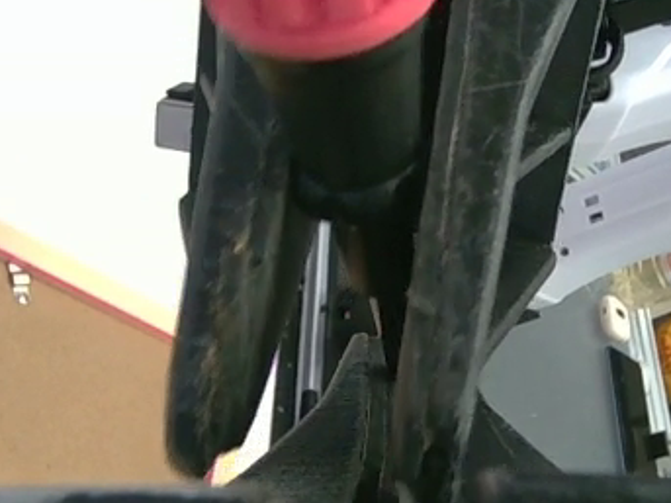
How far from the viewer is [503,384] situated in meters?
0.686

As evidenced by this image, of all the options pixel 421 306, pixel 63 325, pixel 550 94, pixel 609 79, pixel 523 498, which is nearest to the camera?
pixel 523 498

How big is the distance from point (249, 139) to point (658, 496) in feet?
0.197

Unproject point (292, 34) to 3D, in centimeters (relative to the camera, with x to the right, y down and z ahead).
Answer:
(-0.3, -1.7, 6.1)

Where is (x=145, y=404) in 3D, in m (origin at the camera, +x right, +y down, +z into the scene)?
(-0.100, 0.082, 0.423)

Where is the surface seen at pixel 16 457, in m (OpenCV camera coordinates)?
(-0.144, 0.094, 0.367)

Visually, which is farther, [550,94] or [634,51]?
[634,51]

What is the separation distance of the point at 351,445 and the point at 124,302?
0.365 meters

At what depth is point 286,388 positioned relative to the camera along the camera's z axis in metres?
0.512

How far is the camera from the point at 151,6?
1.795 ft

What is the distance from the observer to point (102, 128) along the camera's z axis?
477mm

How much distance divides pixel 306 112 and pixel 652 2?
182mm

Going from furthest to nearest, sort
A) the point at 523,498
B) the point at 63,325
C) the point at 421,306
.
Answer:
the point at 63,325
the point at 421,306
the point at 523,498

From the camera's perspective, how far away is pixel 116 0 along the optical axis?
0.525 metres

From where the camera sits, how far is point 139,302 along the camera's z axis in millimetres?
443

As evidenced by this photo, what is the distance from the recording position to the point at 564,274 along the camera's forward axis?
449 millimetres

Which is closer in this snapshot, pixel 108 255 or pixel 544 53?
pixel 544 53

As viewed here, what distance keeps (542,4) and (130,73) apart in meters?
0.453

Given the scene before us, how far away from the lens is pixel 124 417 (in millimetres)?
412

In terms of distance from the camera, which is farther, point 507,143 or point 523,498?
point 507,143

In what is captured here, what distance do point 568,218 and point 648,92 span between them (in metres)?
0.180

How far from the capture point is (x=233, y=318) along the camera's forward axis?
0.255 ft

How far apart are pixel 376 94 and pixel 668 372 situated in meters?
3.017
